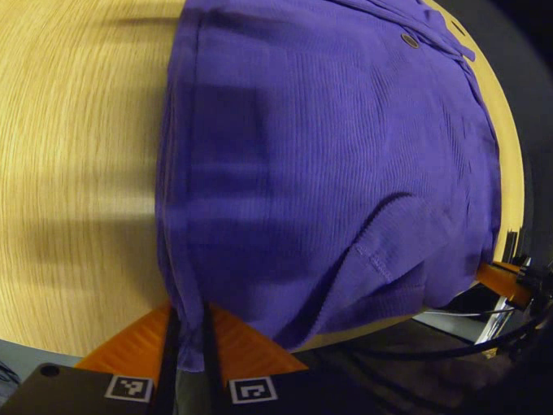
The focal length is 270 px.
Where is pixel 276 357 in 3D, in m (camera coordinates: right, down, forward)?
(0.006, 0.069, 0.091)

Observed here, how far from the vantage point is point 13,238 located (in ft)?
0.305

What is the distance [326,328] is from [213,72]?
221 mm

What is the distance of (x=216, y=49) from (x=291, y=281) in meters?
0.177

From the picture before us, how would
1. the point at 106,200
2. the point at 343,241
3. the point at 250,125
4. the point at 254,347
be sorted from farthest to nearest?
the point at 343,241 > the point at 250,125 > the point at 106,200 > the point at 254,347

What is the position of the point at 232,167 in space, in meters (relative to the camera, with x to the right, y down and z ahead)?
(-0.024, -0.026, 0.144)

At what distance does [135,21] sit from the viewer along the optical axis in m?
0.114

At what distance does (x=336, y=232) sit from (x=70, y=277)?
172mm

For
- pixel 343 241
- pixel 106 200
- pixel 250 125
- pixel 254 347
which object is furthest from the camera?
pixel 343 241

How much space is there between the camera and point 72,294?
0.112 meters

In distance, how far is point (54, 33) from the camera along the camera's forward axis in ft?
0.296

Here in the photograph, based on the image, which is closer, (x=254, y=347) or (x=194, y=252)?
(x=254, y=347)

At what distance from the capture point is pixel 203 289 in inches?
5.63

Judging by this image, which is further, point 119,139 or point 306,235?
point 306,235

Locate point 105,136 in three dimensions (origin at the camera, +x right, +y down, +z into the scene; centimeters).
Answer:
(-9.2, -4.6, 11.6)

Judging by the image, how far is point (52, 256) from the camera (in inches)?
4.15

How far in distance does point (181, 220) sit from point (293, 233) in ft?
0.227

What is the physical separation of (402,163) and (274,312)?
164mm

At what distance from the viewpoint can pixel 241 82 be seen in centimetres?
14.2

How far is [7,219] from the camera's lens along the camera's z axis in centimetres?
9.1

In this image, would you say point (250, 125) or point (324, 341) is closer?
point (250, 125)

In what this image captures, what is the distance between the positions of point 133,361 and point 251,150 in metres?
0.134

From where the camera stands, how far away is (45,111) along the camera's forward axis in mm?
98
